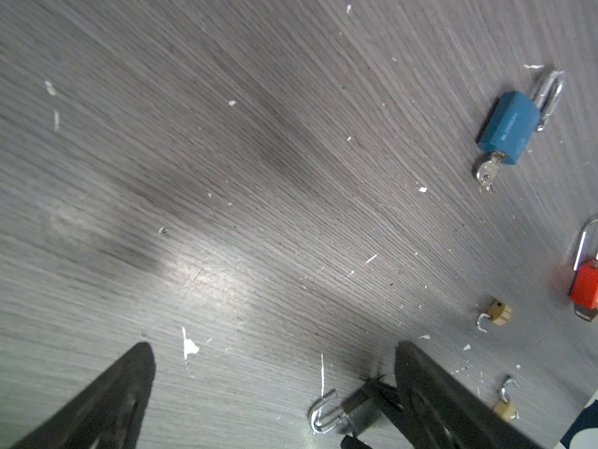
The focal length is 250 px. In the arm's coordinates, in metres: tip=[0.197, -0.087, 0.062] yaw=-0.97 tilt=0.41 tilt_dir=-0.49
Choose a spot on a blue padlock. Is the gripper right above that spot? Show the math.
Blue padlock: at (520, 116)
Where the gripper would land: (233, 282)
Error right in the picture ≈ 0.194 m
Error up in the picture ≈ 0.088 m
Picture right, in the arm's axes = (cos(yaw), sin(yaw)) = (cos(-0.97), sin(-0.97)) = (0.565, -0.825)
Picture up, in the arm's axes = (-sin(yaw), cos(yaw)) = (0.825, 0.565)
Move = error right × picture right + error up × picture up = 0.194 × (0.565, -0.825) + 0.088 × (0.825, 0.565) = (0.182, -0.110) m
Target = tip + move = (0.197, -0.087) + (0.182, -0.110) = (0.379, -0.197) m
Distance to move = √(0.182² + (-0.110)²) = 0.213 m
Lined up (within 0.02 m)? 0.213 ≥ 0.02, so no
